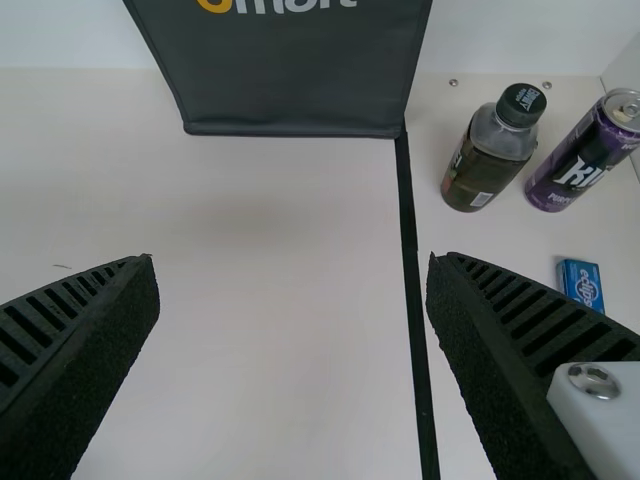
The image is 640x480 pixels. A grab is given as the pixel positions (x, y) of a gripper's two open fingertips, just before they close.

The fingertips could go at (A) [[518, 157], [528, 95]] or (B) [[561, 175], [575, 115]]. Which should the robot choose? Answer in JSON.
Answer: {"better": "A", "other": "misses"}

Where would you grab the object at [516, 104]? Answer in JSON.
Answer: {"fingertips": [[464, 106], [548, 149]]}

